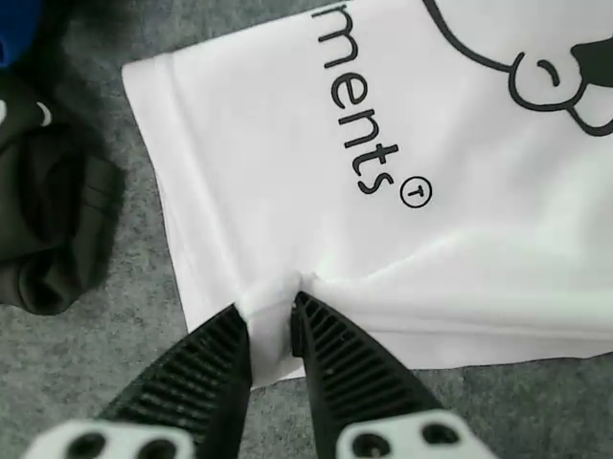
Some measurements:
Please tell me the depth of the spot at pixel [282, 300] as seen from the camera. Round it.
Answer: Looks like 13 cm.
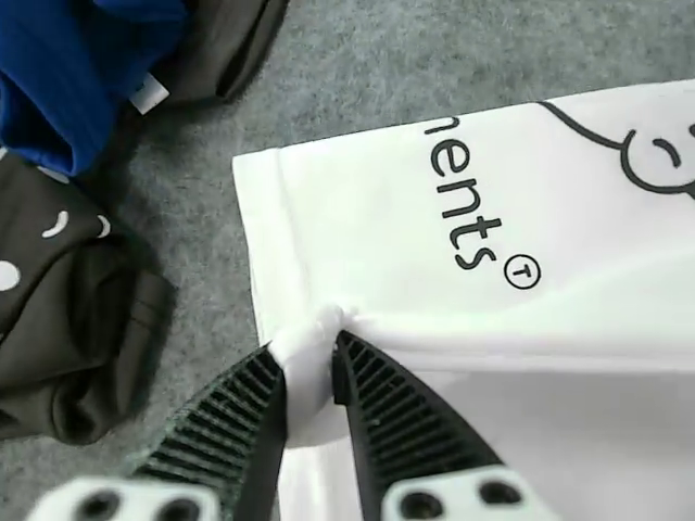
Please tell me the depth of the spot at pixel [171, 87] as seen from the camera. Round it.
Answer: Looks like 19 cm.
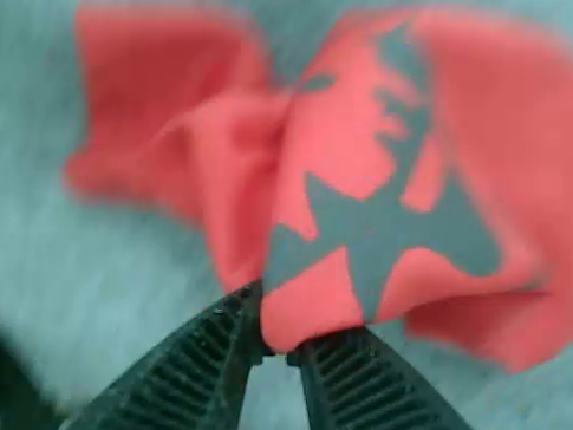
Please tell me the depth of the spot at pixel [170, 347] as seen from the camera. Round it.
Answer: Looks like 10 cm.
